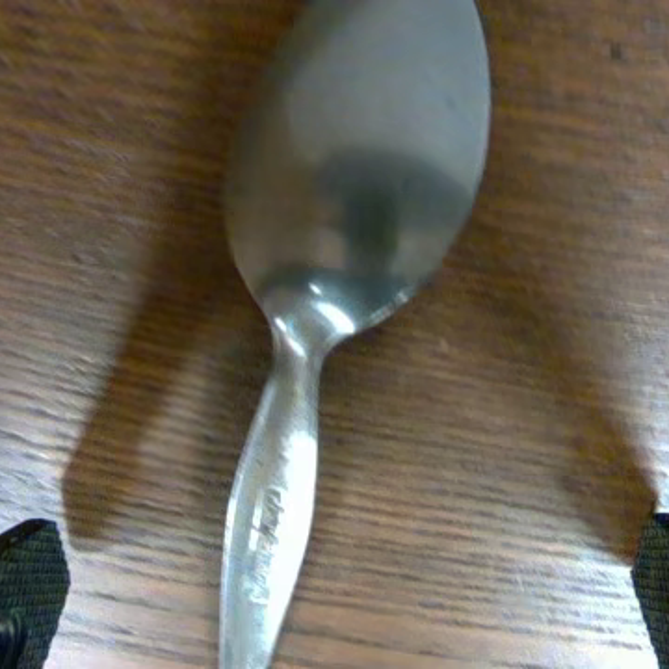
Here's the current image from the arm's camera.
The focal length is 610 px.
The displacement from the fingertips to the metal spoon located at [359, 155] in the end-effector frame is 0.2 centimeters right, 6.0 centimeters up and 0.4 centimeters forward.
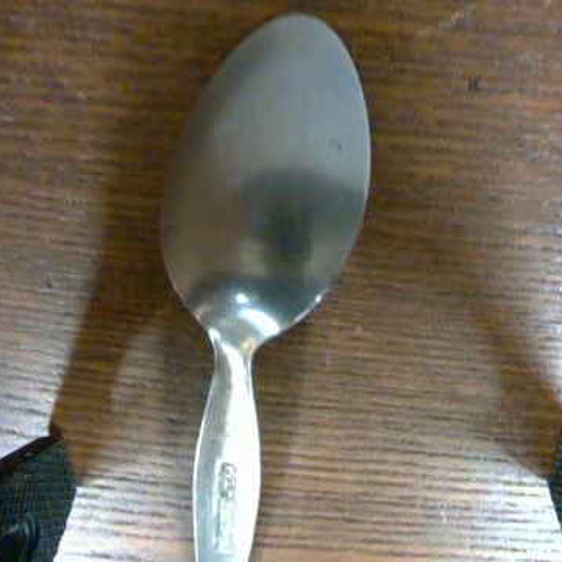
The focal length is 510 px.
The displacement from the fingertips to the metal spoon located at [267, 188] in the end-effector frame is 0.6 centimeters left, 5.2 centimeters up and 0.0 centimeters forward.
